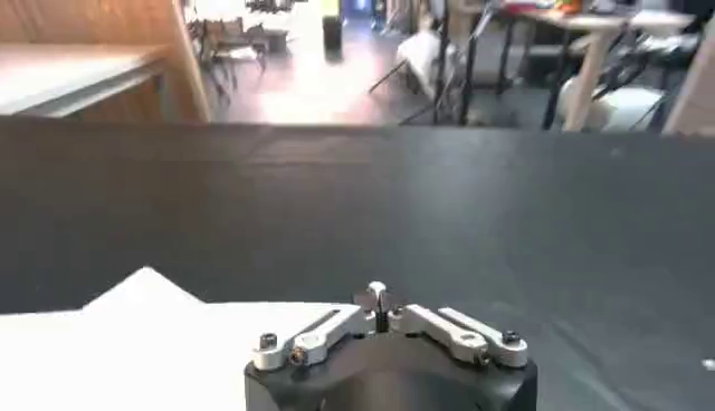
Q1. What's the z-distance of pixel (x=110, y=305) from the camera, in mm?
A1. 239 mm from the camera.

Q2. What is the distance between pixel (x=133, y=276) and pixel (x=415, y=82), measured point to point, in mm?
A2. I get 3677 mm.

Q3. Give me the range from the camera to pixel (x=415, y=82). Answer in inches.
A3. Depth: 142.5 in.

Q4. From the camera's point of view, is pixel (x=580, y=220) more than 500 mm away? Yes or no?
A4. No

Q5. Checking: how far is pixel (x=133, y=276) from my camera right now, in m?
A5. About 0.263 m.

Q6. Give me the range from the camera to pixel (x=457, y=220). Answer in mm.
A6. About 308 mm.

